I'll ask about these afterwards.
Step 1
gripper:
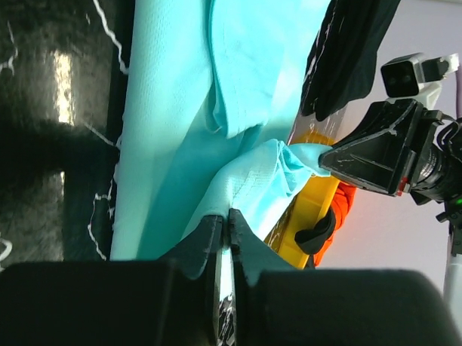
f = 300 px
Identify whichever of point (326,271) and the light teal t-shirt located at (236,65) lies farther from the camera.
the light teal t-shirt located at (236,65)

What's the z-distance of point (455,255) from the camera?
35.4 cm

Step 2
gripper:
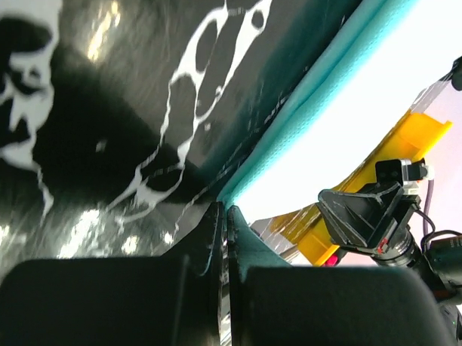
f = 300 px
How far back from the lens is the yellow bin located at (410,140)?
52.1 cm

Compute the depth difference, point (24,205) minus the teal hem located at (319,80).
-5.5 cm

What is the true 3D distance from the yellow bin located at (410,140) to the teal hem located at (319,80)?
48.4 cm

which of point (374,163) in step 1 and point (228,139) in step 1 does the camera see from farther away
point (374,163) in step 1

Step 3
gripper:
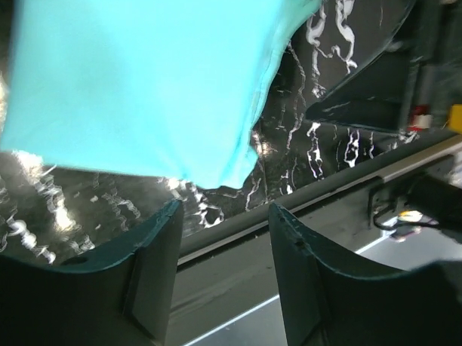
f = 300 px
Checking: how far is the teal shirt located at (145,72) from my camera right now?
22.6 cm

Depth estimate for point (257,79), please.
27.7 cm

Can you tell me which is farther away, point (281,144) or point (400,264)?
point (400,264)

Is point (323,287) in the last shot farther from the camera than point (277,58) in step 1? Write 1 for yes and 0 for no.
0

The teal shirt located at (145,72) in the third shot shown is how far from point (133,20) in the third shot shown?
3.7 cm

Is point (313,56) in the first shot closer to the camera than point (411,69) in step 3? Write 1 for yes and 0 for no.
0

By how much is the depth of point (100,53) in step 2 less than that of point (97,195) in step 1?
7.6 cm

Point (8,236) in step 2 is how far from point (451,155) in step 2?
86.2 cm

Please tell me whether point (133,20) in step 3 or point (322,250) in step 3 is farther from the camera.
point (133,20) in step 3

